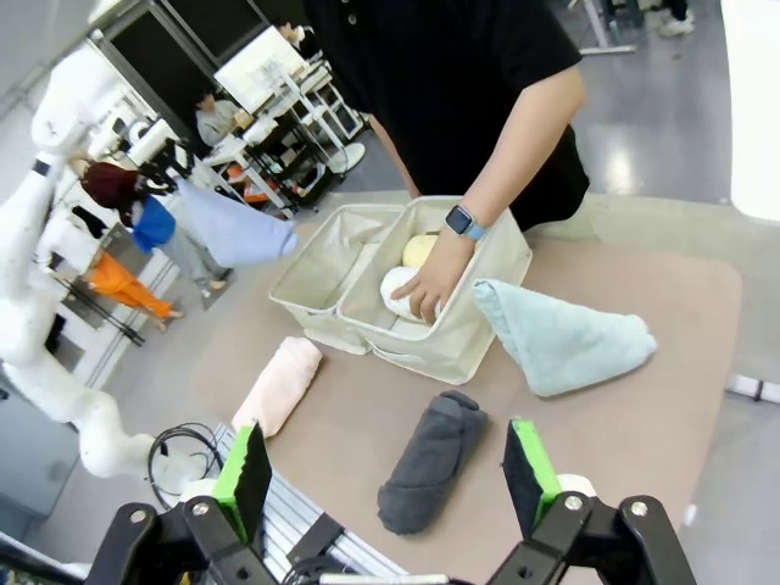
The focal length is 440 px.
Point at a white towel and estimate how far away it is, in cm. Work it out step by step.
Location: (280, 386)
Edge pixels: (258, 376), (298, 401)
Apparent size = √((298 − 258)² + (401 − 376)²) = 47 px
Actual size ≈ 9.1 cm
Distance = focal length × actual size / apparent size = 440 × 9.1 / 47 = 85.2 cm
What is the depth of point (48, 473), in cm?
311.0
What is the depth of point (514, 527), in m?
0.506
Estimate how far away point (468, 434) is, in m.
0.575
